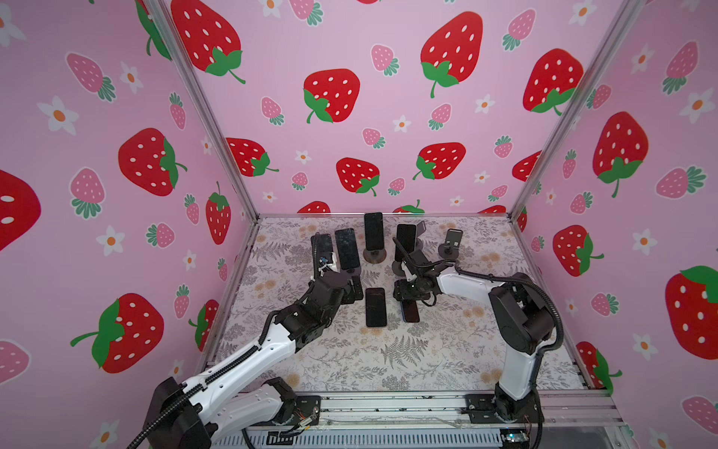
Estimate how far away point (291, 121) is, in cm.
94.1
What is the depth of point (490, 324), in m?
0.917
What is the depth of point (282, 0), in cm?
70.2
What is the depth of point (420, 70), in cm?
82.6
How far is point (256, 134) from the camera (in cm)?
98.1
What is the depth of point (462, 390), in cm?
79.3
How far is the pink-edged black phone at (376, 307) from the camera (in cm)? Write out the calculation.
Edges: (376, 287), (376, 327)
Real span ≈ 14.1 cm
Apparent span = 327 − 287 = 40 px
Focal length ≈ 270 px
Depth = focal length × real span / apparent span = 270 × 14.1 / 40 = 95.2 cm
